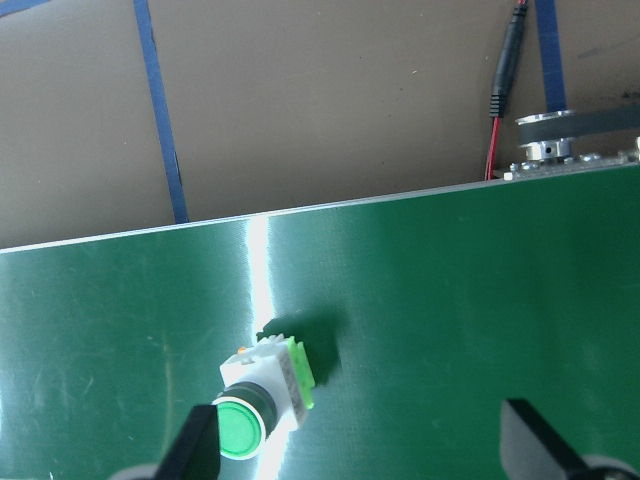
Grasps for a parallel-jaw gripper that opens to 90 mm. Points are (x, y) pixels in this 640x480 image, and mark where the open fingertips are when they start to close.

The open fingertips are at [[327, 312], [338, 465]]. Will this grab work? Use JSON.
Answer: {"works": false, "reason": "misses"}

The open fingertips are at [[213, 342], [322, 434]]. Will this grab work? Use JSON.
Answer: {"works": true}

